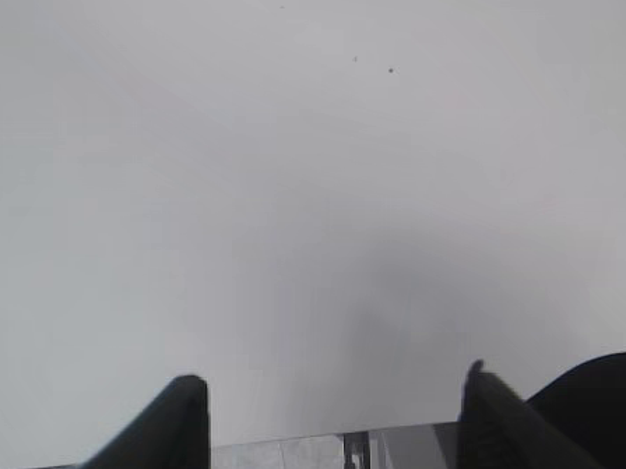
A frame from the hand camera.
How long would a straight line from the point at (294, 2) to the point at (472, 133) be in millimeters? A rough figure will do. ~90 mm.
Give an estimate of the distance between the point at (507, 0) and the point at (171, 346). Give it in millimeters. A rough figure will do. ~202 mm.
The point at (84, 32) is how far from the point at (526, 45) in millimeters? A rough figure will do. ~177 mm.
